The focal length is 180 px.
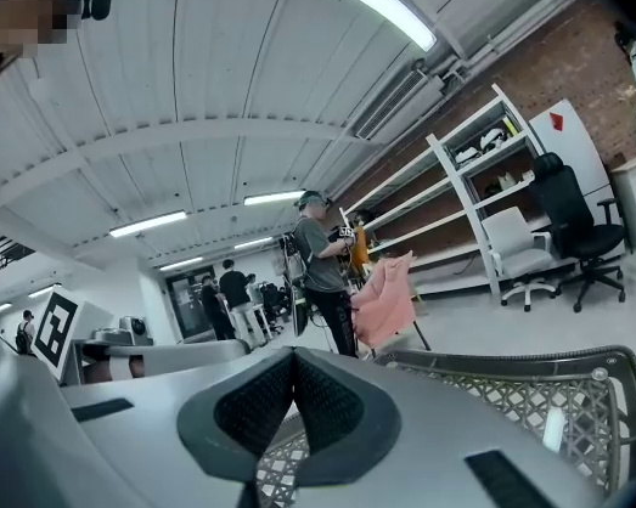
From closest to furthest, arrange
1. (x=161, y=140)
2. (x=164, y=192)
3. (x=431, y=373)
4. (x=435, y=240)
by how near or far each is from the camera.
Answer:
(x=431, y=373)
(x=161, y=140)
(x=164, y=192)
(x=435, y=240)

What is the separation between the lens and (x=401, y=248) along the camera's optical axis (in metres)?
3.450

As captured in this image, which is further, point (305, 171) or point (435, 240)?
point (305, 171)

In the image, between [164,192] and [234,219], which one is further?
[234,219]

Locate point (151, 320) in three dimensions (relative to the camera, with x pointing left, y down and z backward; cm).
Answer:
(386.2, 158.2, -312.5)

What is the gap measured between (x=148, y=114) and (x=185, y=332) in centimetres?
594.8

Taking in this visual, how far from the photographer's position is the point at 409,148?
9.282ft

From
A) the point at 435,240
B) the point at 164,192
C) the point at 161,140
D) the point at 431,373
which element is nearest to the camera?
the point at 431,373

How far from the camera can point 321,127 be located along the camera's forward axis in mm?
2357

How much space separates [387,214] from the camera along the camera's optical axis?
2840mm

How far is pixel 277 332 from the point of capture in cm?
403.1

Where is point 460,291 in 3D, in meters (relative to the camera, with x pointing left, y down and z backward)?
(-2.140, 0.539, -2.417)

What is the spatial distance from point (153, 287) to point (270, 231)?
151.65 inches

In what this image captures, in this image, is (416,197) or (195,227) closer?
(416,197)

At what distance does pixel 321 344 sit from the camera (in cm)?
268.3

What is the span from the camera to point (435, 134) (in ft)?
7.829

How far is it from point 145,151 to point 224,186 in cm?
146.6

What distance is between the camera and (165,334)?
11.852 ft

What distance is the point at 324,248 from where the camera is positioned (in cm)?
136.1

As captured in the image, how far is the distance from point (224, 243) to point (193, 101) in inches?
164.39

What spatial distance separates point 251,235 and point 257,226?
1.101ft

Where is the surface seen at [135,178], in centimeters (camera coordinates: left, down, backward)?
(241.9, -106.0, -166.0)

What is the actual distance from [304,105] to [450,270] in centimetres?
327.7
